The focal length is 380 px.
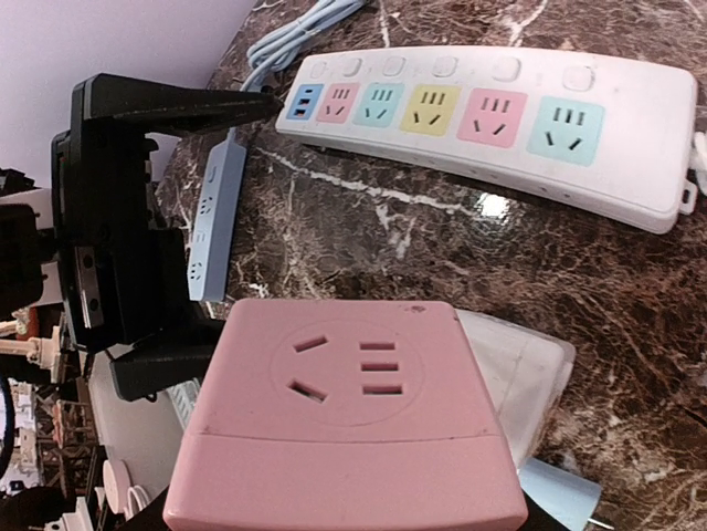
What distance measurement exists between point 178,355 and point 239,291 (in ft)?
0.707

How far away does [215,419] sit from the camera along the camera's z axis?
67mm

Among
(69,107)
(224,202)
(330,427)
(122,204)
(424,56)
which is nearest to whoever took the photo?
(330,427)

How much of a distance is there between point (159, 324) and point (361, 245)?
0.145m

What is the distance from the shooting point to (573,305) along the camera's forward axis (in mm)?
164

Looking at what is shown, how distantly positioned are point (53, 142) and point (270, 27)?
0.416 m

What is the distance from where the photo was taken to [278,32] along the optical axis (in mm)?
336

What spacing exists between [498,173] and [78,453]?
309.5cm

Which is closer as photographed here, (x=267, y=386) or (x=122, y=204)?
(x=267, y=386)

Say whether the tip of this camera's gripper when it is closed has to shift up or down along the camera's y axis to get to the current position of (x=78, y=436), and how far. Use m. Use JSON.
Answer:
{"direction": "down", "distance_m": 1.162}

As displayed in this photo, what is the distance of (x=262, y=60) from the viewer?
1.223ft

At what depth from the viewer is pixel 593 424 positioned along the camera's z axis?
0.145 metres

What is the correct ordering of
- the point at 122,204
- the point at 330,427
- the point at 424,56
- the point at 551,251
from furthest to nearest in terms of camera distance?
the point at 424,56 > the point at 551,251 > the point at 122,204 > the point at 330,427

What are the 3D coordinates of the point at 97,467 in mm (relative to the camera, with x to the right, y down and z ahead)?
(-534, 436, 624)

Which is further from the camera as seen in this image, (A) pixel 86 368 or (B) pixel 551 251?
(A) pixel 86 368

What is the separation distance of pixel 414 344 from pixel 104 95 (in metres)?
0.143

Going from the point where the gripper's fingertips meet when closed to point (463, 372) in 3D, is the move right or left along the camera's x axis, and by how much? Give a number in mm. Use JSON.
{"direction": "right", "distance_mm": 26}

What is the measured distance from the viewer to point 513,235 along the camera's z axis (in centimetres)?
19.2

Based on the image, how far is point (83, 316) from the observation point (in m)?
0.142

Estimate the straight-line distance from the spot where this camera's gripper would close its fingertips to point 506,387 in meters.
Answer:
0.070

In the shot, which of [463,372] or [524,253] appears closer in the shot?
[463,372]

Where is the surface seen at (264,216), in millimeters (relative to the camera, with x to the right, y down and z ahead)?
(-74, -47, 348)

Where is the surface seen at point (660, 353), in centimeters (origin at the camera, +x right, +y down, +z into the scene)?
(14.7, 4.0, 13.0)

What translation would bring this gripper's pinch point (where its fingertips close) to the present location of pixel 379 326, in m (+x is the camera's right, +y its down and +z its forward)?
(0.009, -0.037, -0.002)

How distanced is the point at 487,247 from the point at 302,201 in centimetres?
16.8

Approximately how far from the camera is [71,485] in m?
2.036

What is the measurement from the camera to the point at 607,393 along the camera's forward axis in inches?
5.66
